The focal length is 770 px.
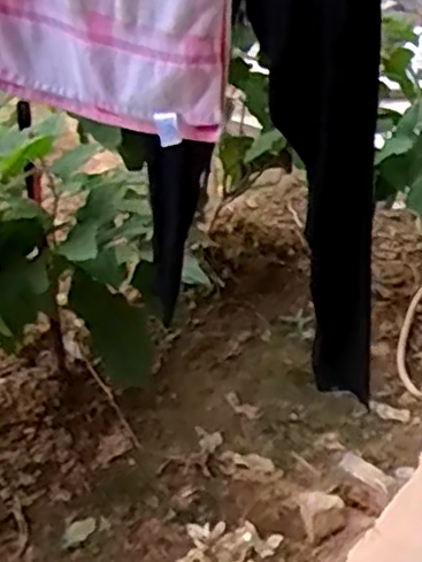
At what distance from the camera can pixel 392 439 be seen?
82.13 inches

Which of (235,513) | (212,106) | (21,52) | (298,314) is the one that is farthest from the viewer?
(298,314)

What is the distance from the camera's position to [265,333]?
247.9 cm

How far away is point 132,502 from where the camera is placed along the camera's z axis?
2021 mm

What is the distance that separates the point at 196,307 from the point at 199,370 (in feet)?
0.771

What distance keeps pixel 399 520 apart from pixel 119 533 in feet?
2.111

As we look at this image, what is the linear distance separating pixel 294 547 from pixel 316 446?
1.230 ft

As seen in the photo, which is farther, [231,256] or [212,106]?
[231,256]

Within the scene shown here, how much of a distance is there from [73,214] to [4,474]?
0.682 m

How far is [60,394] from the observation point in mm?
2147

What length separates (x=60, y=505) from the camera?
1.950 m

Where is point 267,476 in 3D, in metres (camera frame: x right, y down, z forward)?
(0.141, 0.470, 1.971)

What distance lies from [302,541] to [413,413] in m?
0.533

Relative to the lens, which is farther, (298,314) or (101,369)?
(298,314)

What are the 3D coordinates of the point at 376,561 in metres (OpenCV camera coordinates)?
(0.327, 0.542, 1.587)

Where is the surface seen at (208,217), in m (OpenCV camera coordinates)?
(-0.008, -0.227, 2.751)

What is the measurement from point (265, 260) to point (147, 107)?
1841 mm

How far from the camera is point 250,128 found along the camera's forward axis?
103.20 inches

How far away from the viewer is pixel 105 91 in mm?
937

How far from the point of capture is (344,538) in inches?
69.60

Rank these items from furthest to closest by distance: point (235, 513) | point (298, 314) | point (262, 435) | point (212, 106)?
point (298, 314), point (262, 435), point (235, 513), point (212, 106)

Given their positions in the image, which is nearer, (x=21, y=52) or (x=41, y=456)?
(x=21, y=52)

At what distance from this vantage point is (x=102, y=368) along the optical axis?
217.5 centimetres
